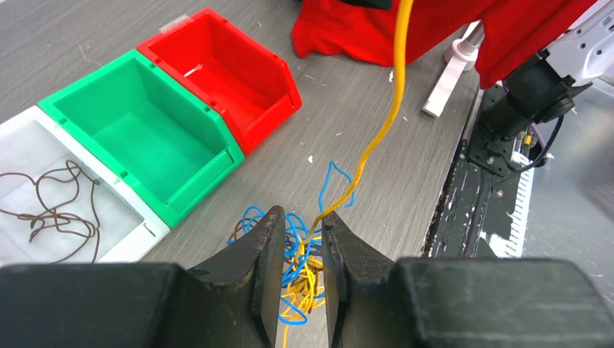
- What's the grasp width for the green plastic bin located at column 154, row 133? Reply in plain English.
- To grasp the green plastic bin located at column 154, row 133, the gripper must open about 11.9 centimeters.
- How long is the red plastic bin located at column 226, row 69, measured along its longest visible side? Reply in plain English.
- From one end to the other, the red plastic bin located at column 226, row 69 is roughly 18.4 centimeters.
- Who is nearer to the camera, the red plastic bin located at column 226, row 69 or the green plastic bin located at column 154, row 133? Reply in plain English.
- Out of the red plastic bin located at column 226, row 69 and the green plastic bin located at column 154, row 133, closest to the camera is the green plastic bin.
